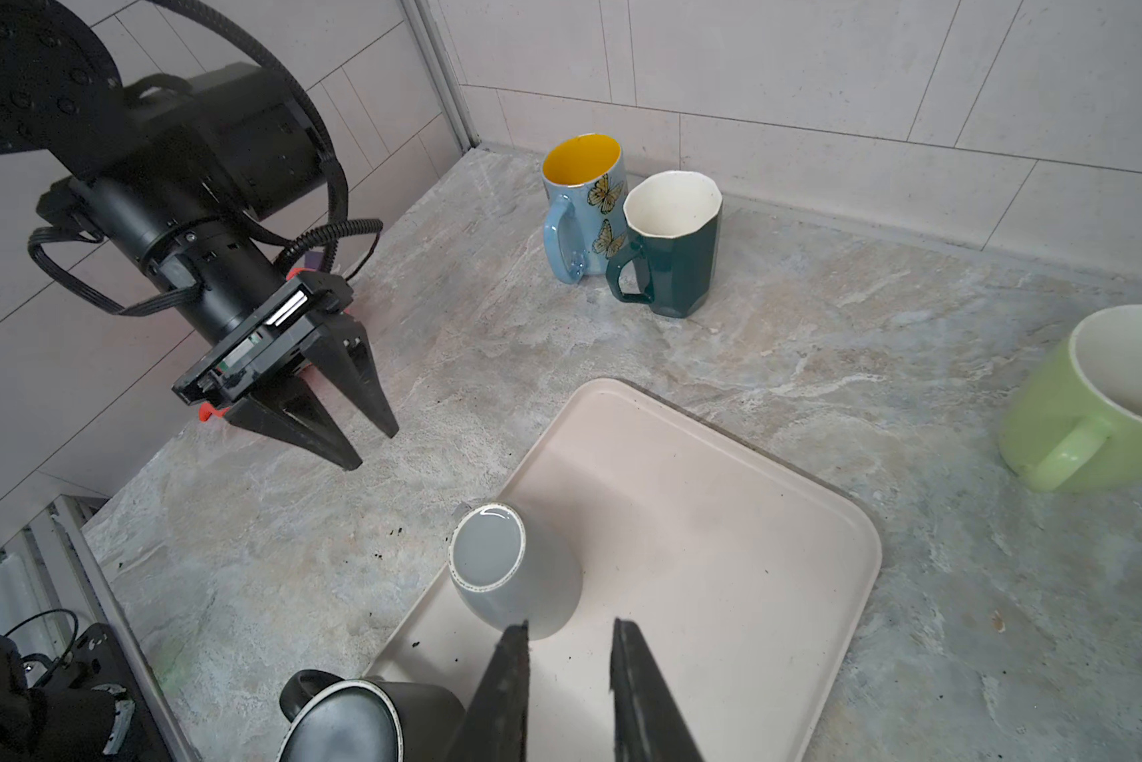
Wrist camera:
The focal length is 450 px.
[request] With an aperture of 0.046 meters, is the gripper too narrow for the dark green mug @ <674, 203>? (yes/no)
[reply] yes
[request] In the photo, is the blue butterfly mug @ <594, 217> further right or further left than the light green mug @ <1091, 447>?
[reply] left
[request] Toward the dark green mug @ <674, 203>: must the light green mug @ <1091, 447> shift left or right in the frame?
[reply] left
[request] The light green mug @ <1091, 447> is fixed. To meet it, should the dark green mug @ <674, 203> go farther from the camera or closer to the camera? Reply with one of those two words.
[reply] closer
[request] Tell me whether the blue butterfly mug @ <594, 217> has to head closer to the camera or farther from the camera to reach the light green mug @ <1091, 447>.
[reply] closer
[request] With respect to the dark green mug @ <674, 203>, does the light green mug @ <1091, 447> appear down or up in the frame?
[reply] down
